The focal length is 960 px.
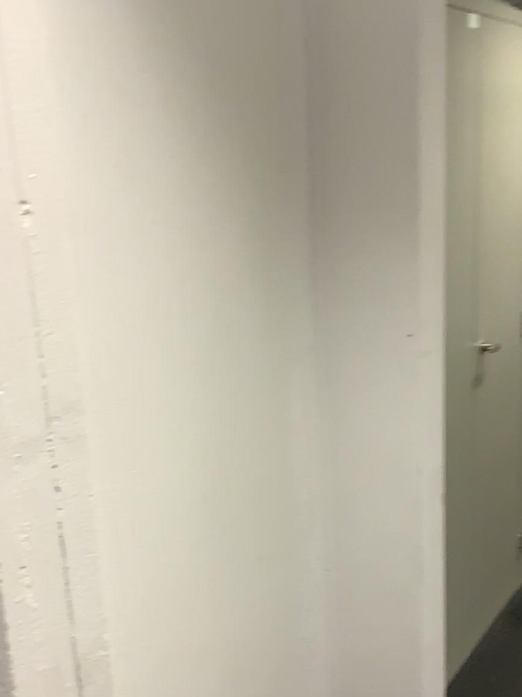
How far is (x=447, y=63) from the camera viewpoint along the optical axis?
8.15 ft

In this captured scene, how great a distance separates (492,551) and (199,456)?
5.02 feet

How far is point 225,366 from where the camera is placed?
1980mm

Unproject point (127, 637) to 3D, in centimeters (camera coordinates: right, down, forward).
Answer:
(-24, 52, 172)

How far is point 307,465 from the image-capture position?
2.28m

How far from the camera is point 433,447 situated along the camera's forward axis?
2.21 m

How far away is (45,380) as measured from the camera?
1472mm

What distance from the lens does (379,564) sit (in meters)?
2.26

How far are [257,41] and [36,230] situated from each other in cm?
79

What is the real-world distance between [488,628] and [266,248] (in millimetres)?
1633

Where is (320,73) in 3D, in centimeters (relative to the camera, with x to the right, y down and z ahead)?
(13, -59, 211)

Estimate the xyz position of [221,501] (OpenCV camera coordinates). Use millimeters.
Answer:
(-83, 321, 1997)

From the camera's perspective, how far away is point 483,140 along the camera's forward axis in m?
2.76

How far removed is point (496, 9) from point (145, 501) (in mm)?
1846

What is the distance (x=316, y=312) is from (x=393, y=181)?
1.14 ft

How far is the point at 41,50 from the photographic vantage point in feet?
4.74

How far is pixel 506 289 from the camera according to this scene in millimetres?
3025
